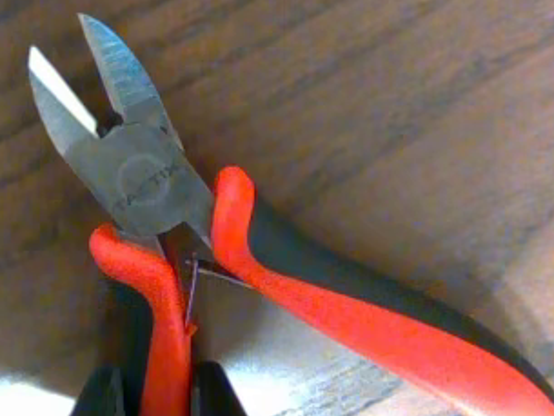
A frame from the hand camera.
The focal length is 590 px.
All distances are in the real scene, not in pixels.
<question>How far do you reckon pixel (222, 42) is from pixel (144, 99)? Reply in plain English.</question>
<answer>The distance is about 1.3 centimetres.</answer>
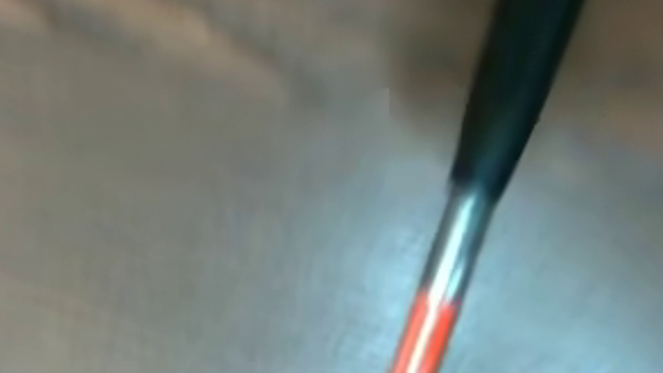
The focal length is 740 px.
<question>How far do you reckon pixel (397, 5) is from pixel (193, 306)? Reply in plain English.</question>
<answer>The distance is about 9.1 centimetres.</answer>
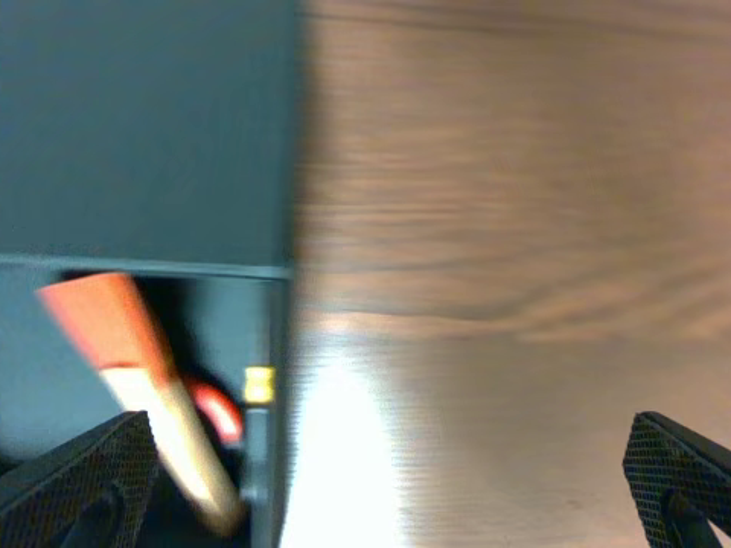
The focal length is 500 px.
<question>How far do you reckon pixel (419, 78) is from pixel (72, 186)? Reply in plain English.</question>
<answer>The distance is about 19.6 centimetres.</answer>
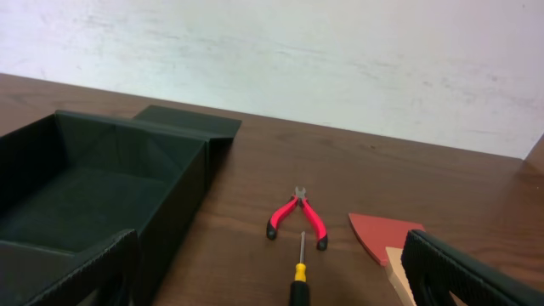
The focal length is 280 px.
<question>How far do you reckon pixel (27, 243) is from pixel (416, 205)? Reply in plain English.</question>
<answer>The distance is about 48.0 centimetres.</answer>
